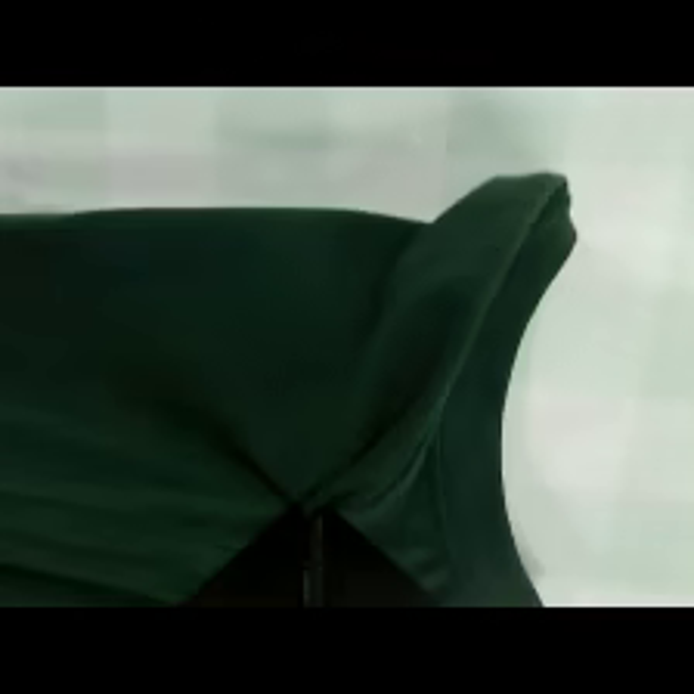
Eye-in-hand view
pixel <63, 484> depth	28.5 cm.
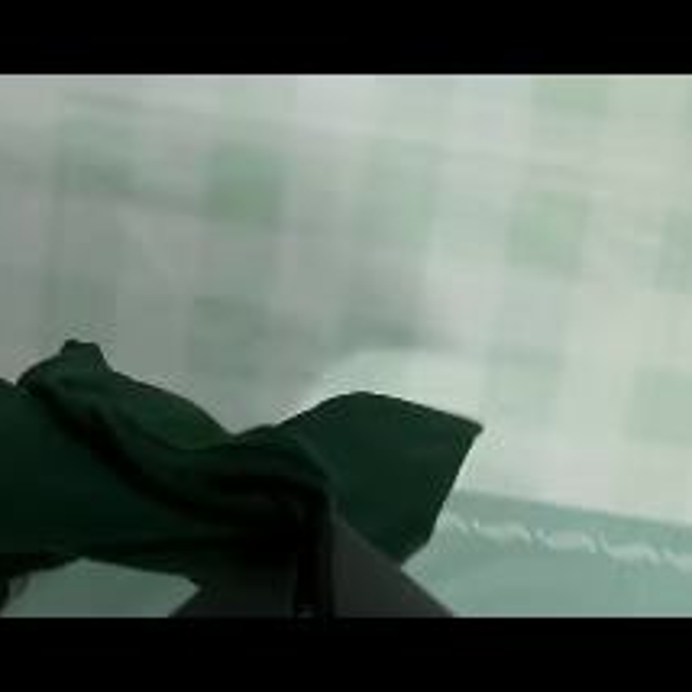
pixel <392, 331> depth	41.1 cm.
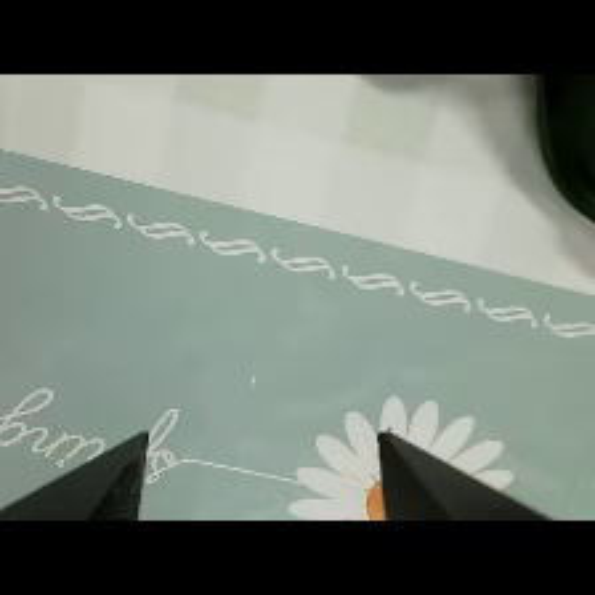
pixel <431, 423> depth	33.2 cm.
